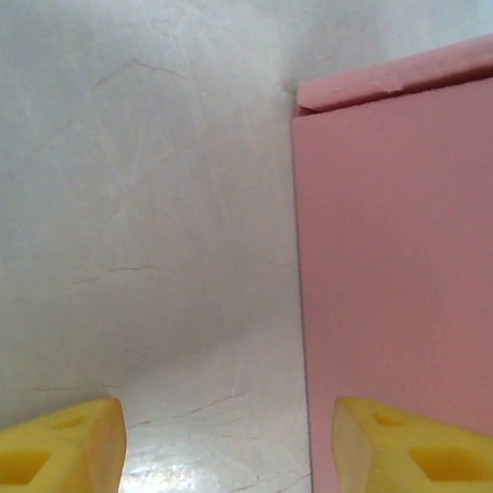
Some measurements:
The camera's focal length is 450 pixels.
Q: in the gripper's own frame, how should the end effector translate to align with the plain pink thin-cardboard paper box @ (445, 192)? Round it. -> right 4 centimeters; up 5 centimeters
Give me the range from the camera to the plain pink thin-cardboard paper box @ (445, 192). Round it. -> 8 centimeters
